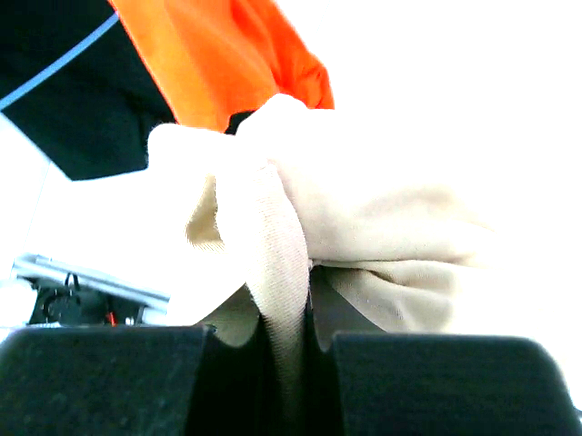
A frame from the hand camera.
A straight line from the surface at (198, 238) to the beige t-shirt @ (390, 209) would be 7.9 centimetres long.
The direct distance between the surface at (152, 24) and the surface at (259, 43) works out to 16.7 centimetres.
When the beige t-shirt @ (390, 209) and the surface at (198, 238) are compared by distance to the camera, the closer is the surface at (198, 238).
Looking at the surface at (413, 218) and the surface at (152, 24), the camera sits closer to the surface at (413, 218).
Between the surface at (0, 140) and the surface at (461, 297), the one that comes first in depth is the surface at (461, 297).
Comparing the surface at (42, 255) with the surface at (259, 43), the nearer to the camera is the surface at (259, 43).
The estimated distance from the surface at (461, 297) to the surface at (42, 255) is 86.6 centimetres.
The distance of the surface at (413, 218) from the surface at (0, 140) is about 90.7 centimetres.
